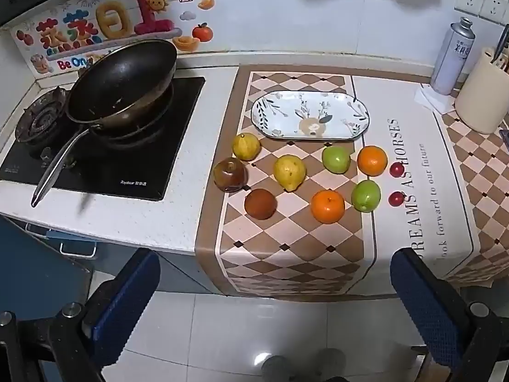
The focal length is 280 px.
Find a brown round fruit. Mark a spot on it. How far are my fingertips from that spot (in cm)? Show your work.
Where the fingertips would meet: at (273, 240), depth ≈ 13.1 cm
Brown round fruit: at (260, 204), depth ≈ 50.4 cm
Forward = object depth - fingertip depth = 50.4 - 13.1 = 37.3 cm
Right of the fingertips ≈ -2.3 cm
Down from the fingertips ≈ 3.3 cm
Distance = √(forward² + right² + down²) = √(37.3² + (-2.3)² + 3.3²) = 37.5 cm
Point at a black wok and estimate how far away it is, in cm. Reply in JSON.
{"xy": [117, 90], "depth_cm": 67.9}
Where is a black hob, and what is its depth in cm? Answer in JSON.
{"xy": [138, 171], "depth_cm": 59.5}
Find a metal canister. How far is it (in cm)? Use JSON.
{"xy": [459, 40], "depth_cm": 57.7}
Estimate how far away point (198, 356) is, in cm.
100.1
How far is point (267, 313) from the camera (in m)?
1.114
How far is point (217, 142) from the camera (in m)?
0.641
